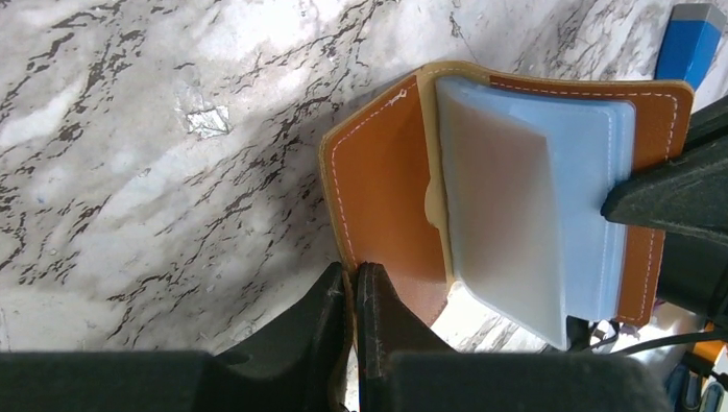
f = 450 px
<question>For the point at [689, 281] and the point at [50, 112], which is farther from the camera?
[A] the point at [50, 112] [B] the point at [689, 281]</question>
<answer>[B]</answer>
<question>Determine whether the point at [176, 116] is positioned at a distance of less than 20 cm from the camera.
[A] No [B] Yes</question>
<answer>[B]</answer>
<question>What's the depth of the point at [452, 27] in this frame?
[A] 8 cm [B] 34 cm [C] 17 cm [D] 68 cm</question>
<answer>[C]</answer>
